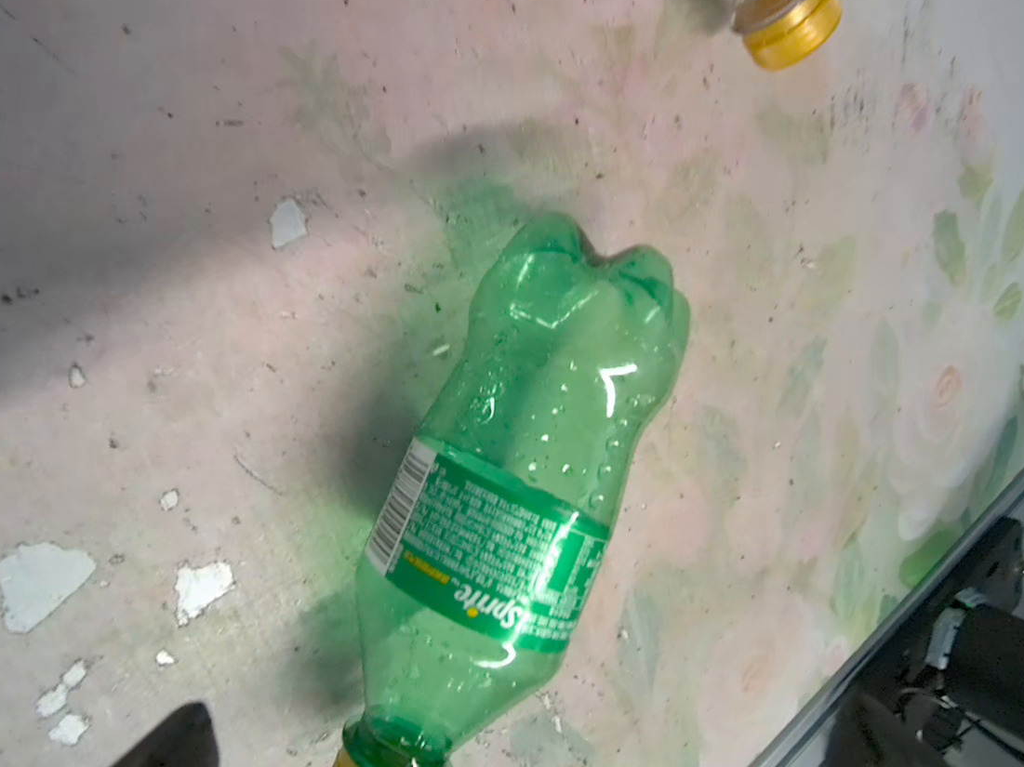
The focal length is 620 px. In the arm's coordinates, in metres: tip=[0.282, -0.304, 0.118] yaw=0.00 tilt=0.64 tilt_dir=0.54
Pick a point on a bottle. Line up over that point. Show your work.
Bottle: pixel (490, 535)
Going straight down, the gripper lands at: (314, 503)
Offset right in the image ≈ 0.025 m
Offset up in the image ≈ 0.005 m, ignoring height (the point only appears below the landing spot because of the viewpoint)
Image right, in the arm's axes = (cos(yaw), sin(yaw)) = (cos(0.00), sin(0.00)) = (1.000, 0.000)
Image up, in the arm's axes = (-sin(yaw), cos(yaw)) = (0.000, 1.000)
Move = offset right × image right + offset up × image up = 0.025 × (1.000, 0.000) + 0.005 × (0.000, 1.000) = (0.025, 0.005) m
Goal = tip + move = (0.282, -0.304) + (0.025, 0.005) = (0.307, -0.299) m
Length of the move = √(0.025² + 0.005²) = 0.025 m
Lined up before moving (within 0.02 m)? 0.025 ≥ 0.02, so no
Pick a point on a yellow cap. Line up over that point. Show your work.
Yellow cap: pixel (788, 17)
Going straight down, the gripper lands at: (314, 503)
Offset right in the image ≈ 0.144 m
Offset up in the image ≈ 0.137 m
Image right, in the arm's axes = (cos(yaw), sin(yaw)) = (cos(0.00), sin(0.00)) = (1.000, 0.000)
Image up, in the arm's axes = (-sin(yaw), cos(yaw)) = (0.000, 1.000)
Move = offset right × image right + offset up × image up = 0.144 × (1.000, 0.000) + 0.137 × (0.000, 1.000) = (0.144, 0.137) m
Goal = tip + move = (0.282, -0.304) + (0.144, 0.137) = (0.426, -0.167) m
Length of the move = √(0.144² + 0.137²) = 0.199 m
Lined up before moving (within 0.02 m)? 0.199 ≥ 0.02, so no
